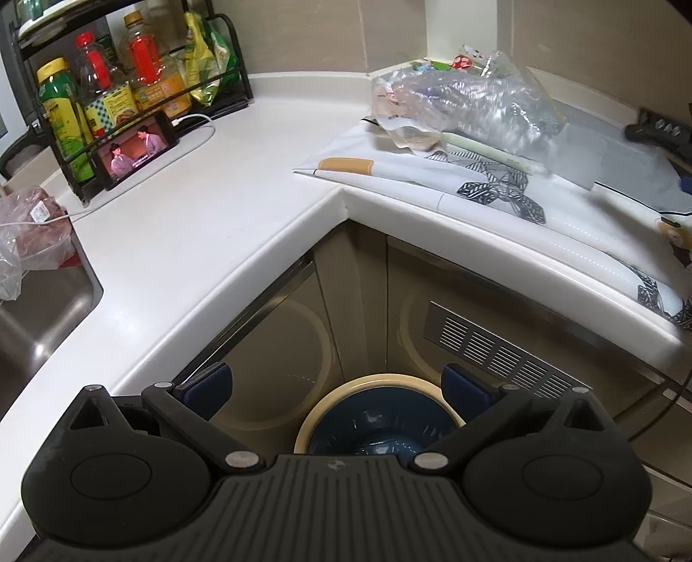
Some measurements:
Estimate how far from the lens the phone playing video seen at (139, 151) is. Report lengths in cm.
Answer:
44.9
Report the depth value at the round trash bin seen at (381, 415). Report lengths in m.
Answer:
0.586
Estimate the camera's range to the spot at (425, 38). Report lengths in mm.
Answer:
492
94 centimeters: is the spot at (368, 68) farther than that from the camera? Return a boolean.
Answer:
false
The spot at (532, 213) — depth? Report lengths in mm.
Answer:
227
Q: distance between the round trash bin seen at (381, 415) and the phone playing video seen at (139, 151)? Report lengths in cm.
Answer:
66.8
